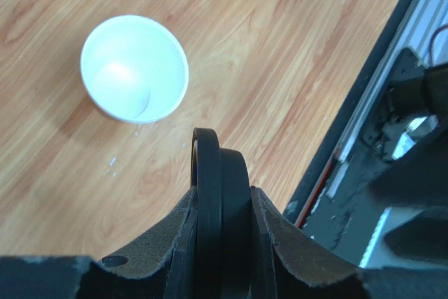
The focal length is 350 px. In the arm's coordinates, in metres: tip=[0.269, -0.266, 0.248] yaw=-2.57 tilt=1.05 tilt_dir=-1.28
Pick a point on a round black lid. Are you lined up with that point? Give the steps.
Round black lid: at (221, 196)
Where the gripper would land if lowered vertically: (129, 191)
Gap right in the image ~ -0.013 m (measured parallel to the ground, though from here the point appears right of the landing spot)
Gap up in the image ~ 0.000 m
Image right, in the arm's axes = (cos(yaw), sin(yaw)) = (cos(-2.57), sin(-2.57)) = (-0.841, -0.541)
Image up, in the arm's axes = (-sin(yaw), cos(yaw)) = (0.541, -0.841)
Move = gap right * image right + gap up * image up = -0.013 * (-0.841, -0.541) + 0.000 * (0.541, -0.841) = (0.011, 0.007) m
New position = tip + move = (0.269, -0.266) + (0.011, 0.007) = (0.280, -0.259) m
Distance to move = sqrt(0.011**2 + 0.007**2) = 0.013 m
Lined up (within 0.02 m)? 0.013 < 0.02, so yes
